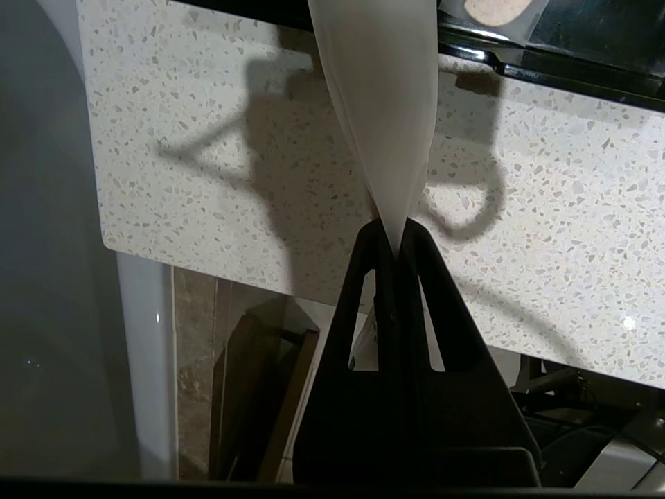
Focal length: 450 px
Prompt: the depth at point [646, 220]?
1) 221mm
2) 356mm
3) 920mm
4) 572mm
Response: 1)

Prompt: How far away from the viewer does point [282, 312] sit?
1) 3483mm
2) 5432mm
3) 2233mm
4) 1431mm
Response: 4)

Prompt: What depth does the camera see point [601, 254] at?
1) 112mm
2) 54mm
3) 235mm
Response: 3)

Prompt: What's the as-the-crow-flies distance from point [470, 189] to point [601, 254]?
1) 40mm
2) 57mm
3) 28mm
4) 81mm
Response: 4)

